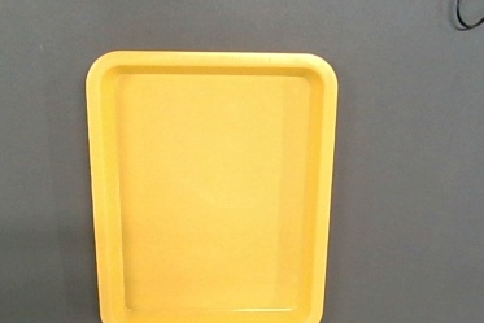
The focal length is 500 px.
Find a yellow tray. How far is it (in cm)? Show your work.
Position in the image: (213, 143)
Edges: (92, 195), (330, 195)
Apparent span = 330 − 92 = 238 px
Real span ≈ 26.5 cm
Depth = focal length × real span / apparent span = 500 × 26.5 / 238 = 55.7 cm
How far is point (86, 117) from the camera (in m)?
0.561
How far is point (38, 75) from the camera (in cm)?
54.7
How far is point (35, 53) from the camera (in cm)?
54.1
